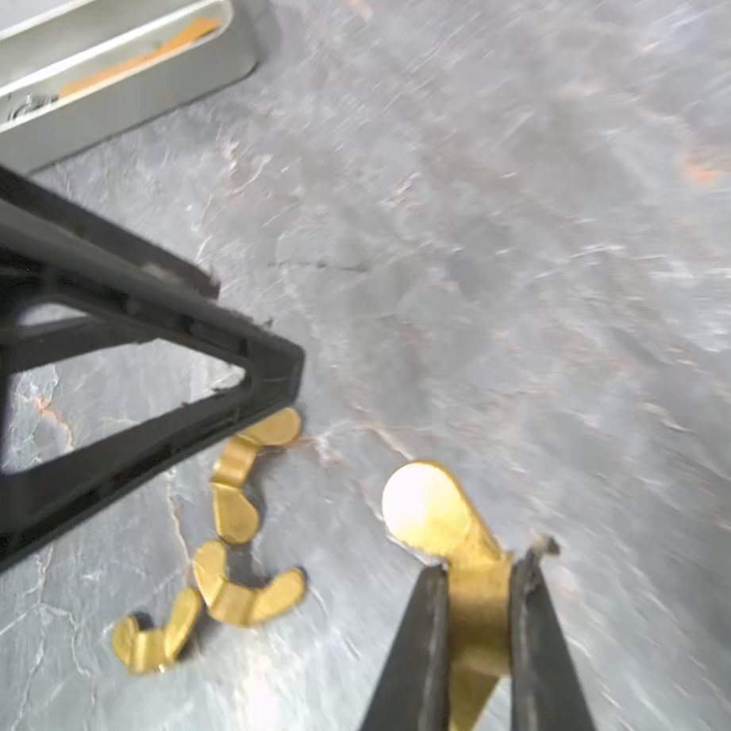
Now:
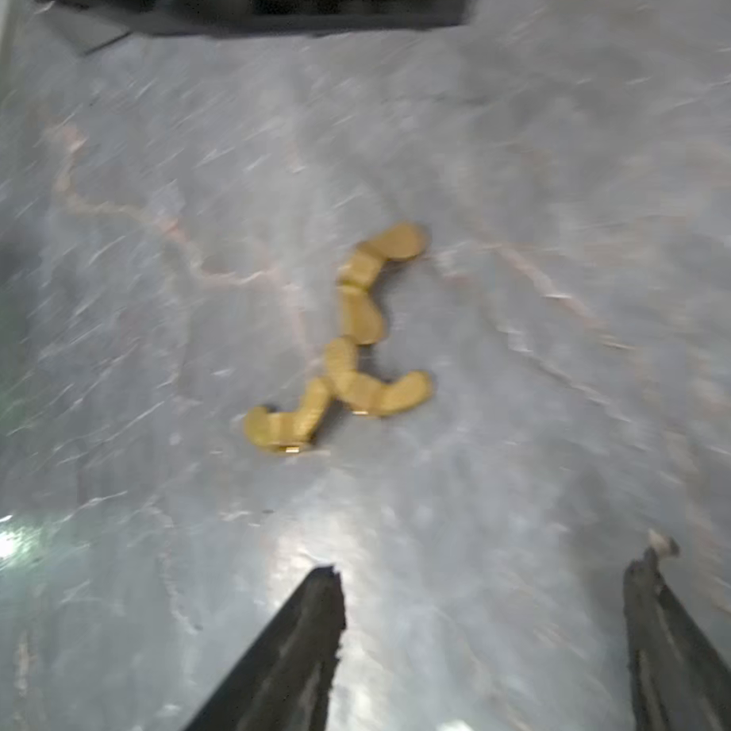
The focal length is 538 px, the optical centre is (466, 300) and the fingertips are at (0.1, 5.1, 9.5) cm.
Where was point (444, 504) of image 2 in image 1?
[314, 718]
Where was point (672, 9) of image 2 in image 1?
[535, 178]
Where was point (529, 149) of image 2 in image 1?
[406, 321]
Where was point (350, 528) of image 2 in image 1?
out of view
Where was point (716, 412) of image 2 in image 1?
[571, 601]
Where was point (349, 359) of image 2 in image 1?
[221, 565]
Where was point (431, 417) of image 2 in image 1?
[304, 619]
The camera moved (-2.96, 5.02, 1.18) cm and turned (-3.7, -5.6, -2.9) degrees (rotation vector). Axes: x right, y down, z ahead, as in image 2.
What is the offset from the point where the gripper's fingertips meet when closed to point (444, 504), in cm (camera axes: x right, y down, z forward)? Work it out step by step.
In image 1: (314, 718)
Lens distortion: small, but non-square pixels can throw off triangulation
Depth ≈ 17.3 cm
Right of the camera ≈ -0.7 cm
Down from the camera ≈ 6.1 cm
From the fingertips = (right, down, depth) - fingertips = (-0.7, 6.1, 17.3) - (0.1, 5.1, 9.5) = (-0.8, 1.0, 7.8) cm
Between the fingers? no
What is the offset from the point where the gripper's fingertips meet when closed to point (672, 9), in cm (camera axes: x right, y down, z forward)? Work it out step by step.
In image 1: (535, 178)
Lens distortion: small, but non-square pixels can throw off triangulation
Depth ≈ 23.4 cm
Right of the camera ≈ 9.0 cm
Down from the camera ≈ -11.8 cm
From the fingertips = (right, down, depth) - fingertips = (9.0, -11.8, 23.4) - (0.1, 5.1, 9.5) = (8.9, -16.9, 13.9) cm
Between the fingers? no
